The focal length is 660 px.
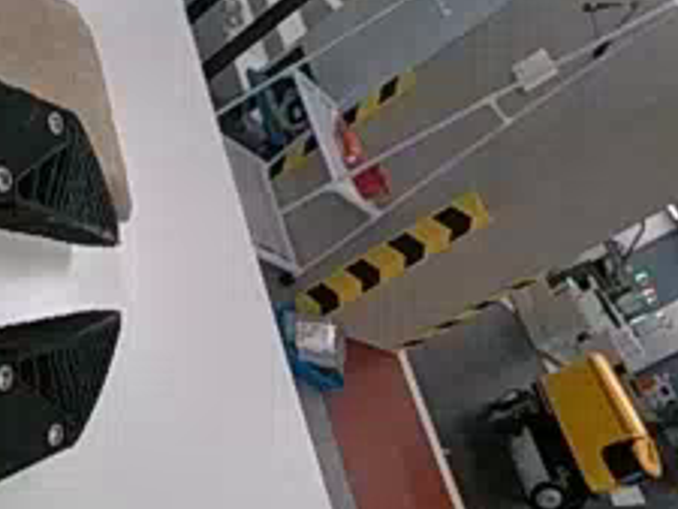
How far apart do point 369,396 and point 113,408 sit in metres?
2.37

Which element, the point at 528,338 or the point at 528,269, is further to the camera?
the point at 528,338

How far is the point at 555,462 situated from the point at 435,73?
2.54 m

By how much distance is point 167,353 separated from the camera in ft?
1.48

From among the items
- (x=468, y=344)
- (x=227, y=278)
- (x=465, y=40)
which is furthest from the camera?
(x=468, y=344)

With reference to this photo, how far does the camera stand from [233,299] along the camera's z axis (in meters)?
0.56

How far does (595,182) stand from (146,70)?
1.98 m

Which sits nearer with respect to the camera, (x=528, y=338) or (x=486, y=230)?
(x=486, y=230)

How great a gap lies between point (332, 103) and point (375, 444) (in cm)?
132.0

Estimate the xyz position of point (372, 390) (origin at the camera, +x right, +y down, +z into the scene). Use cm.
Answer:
(13.9, 57.5, 275.9)

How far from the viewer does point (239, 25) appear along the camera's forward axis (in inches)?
148.54

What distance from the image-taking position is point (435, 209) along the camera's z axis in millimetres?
2321

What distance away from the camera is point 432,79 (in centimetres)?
251.2

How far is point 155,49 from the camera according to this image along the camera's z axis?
69.1cm

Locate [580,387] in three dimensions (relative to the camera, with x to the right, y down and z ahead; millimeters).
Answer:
(1439, 794, 3877)

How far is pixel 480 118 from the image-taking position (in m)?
2.34

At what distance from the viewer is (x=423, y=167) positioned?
2389 millimetres

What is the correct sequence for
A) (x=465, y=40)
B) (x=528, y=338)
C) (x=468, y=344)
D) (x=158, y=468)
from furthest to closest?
(x=528, y=338)
(x=468, y=344)
(x=465, y=40)
(x=158, y=468)

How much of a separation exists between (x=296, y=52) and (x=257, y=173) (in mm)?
601

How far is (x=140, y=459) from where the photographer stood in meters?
0.38

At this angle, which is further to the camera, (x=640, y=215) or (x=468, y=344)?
(x=468, y=344)

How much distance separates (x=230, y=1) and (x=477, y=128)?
213.8 centimetres

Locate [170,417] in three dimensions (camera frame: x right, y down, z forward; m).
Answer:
(-0.110, 0.106, 0.422)
